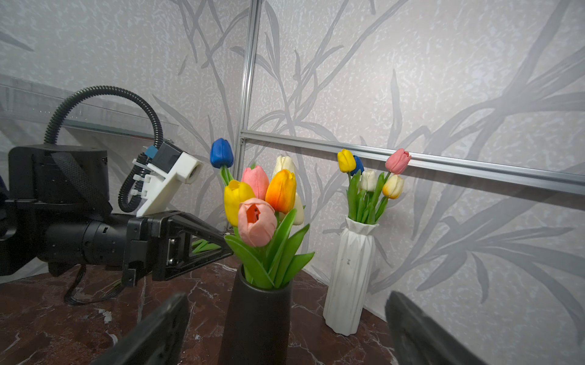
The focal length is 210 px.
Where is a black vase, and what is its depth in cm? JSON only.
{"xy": [254, 341], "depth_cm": 23.0}
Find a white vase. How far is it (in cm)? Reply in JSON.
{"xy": [350, 275], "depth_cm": 43.4}
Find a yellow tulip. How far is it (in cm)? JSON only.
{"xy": [238, 192], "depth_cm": 20.0}
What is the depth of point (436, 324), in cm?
7.2
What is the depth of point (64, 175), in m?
0.204
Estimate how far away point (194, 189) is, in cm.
81.4
